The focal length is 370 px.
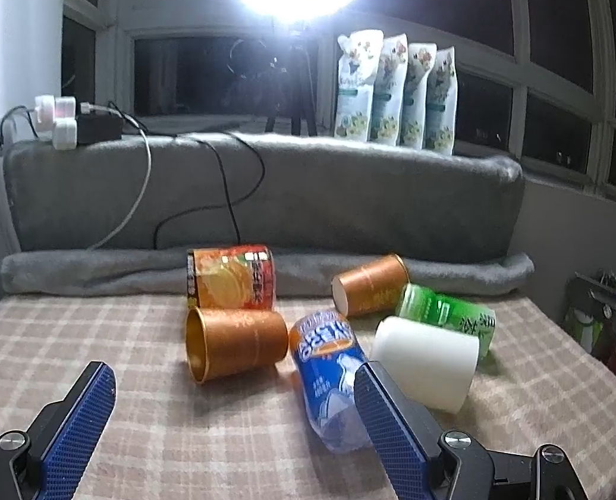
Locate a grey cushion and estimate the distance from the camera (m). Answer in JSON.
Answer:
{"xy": [266, 194], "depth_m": 0.472}

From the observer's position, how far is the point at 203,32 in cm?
99.9

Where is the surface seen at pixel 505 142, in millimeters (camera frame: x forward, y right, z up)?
(1376, 872, 461)

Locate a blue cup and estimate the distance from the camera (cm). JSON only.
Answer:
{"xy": [332, 384], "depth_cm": 24.5}

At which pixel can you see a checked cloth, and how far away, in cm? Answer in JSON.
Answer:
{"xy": [183, 468], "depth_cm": 21.7}

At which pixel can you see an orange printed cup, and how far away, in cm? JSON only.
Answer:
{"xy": [233, 274], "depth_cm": 37.4}

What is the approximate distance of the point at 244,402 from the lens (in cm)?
29.2

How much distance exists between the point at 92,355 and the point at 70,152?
0.270 m

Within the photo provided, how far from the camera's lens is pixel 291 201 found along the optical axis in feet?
1.584

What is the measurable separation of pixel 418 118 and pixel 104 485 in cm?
71.4

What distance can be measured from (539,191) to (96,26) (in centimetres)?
118.6

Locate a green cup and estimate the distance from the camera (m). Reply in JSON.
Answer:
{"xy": [451, 316], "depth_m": 0.369}

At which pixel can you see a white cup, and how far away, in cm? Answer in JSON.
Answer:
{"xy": [427, 364], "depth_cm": 28.4}

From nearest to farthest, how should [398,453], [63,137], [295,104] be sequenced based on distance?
[398,453], [63,137], [295,104]

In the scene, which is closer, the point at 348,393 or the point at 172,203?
the point at 348,393

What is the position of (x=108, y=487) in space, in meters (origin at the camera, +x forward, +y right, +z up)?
(0.184, -0.128, -0.163)

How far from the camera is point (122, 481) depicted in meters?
0.191

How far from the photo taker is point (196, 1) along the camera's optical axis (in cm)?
94.2

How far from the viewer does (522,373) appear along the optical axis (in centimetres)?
35.8

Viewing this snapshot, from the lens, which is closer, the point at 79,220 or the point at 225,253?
the point at 225,253

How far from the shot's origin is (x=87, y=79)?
2.897 ft

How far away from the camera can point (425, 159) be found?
50.4 centimetres

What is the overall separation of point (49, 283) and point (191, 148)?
0.259 metres
